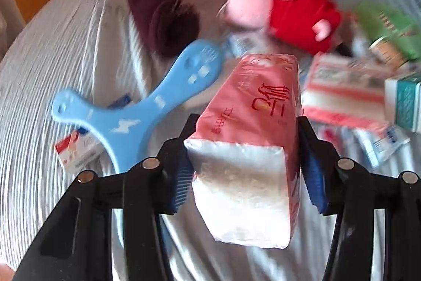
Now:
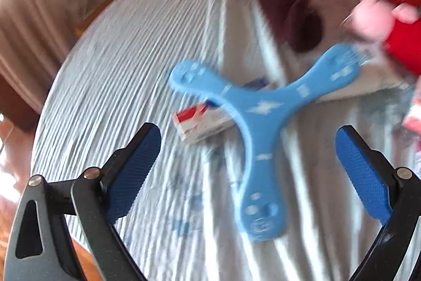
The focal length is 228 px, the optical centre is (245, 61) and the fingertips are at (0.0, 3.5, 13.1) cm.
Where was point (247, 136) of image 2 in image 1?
[113, 158]
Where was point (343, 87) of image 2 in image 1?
[205, 88]
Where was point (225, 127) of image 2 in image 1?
[98, 152]
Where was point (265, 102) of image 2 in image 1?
[125, 120]
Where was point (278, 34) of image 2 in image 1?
[145, 43]
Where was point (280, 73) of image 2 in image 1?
[143, 86]
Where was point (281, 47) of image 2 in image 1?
[152, 57]
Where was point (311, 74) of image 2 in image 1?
[167, 81]
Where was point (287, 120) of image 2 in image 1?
[149, 135]
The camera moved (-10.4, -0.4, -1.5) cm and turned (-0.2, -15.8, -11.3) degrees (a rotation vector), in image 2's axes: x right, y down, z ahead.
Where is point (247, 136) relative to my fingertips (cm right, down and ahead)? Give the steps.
Same point in image 1: (113, 158)
Lens distortion: too large to triangulate
Depth by eye ≈ 24.8 cm
Right of the camera ≈ 0.2 cm
Down from the camera ≈ 8.5 cm
From the fingertips = (right, down, depth) - fingertips = (0.2, 8.5, 24.8) - (0.0, 3.5, 13.1) = (0.2, 5.0, 11.7) cm
Would closing now pinch that exact spot? no
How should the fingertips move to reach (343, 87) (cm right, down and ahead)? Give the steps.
Same point in image 1: (205, 88)
Lens distortion: too large to triangulate
Depth by eye ≈ 26.5 cm
Right of the camera ≈ 12.2 cm
Down from the camera ≈ 3.2 cm
From the fingertips = (right, down, depth) - fingertips = (12.2, 3.2, 26.5) - (0.0, 3.5, 13.1) = (12.2, -0.3, 13.4) cm
Would closing now pinch that exact spot? no
